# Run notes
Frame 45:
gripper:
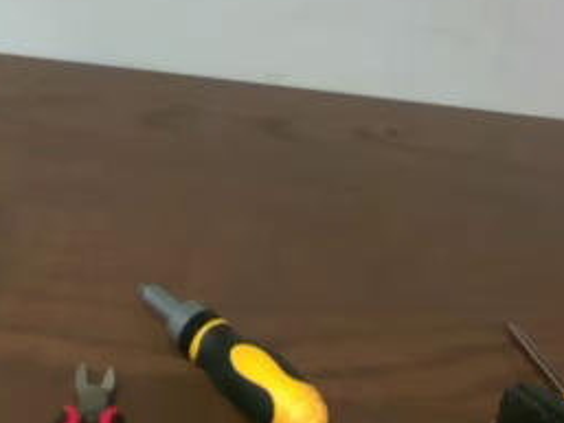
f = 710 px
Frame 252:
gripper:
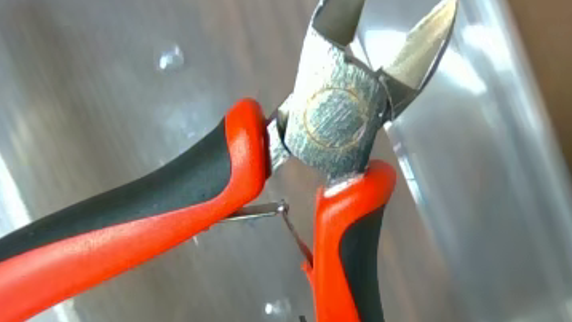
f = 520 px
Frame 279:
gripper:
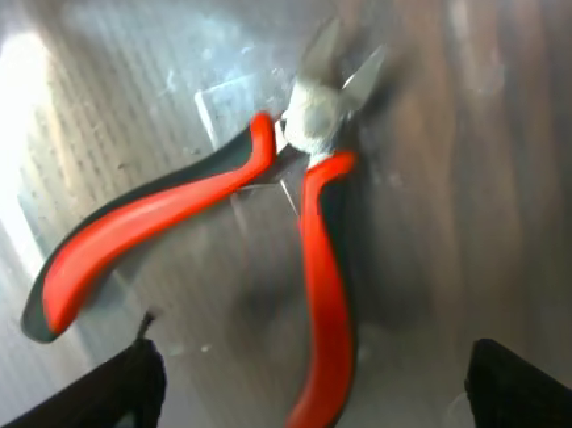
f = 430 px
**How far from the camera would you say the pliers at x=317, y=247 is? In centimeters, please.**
11 centimeters.

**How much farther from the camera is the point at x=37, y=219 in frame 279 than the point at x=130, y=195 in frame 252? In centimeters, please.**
4 centimeters.

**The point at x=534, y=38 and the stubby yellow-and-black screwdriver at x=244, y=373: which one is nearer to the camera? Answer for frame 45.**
The stubby yellow-and-black screwdriver at x=244, y=373.

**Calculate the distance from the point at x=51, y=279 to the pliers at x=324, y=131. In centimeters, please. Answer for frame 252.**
5 centimeters.

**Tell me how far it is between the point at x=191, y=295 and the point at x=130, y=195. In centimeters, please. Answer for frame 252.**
16 centimeters.

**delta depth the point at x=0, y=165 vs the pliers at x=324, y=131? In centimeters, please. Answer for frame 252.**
15 centimeters.

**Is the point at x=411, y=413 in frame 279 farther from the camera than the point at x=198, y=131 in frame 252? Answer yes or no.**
No.

